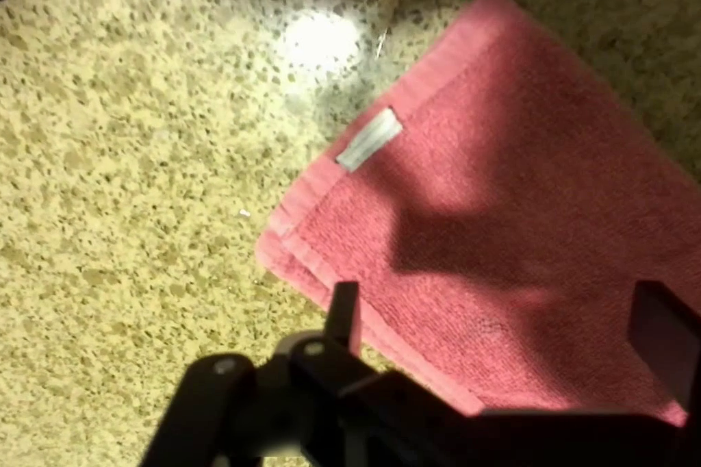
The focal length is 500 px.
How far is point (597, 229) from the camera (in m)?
0.20
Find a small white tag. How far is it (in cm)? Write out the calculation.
Location: (370, 140)
Endpoints: (339, 164), (396, 117)
Apparent span = √((396 − 339)² + (164 − 117)²) = 74 px
Physical span ≈ 3.0 cm
Distance from the camera = focal length × physical span ÷ apparent span = 500 × 3.0 ÷ 74 = 20.3 cm
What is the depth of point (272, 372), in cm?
11.4
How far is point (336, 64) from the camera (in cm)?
19.4
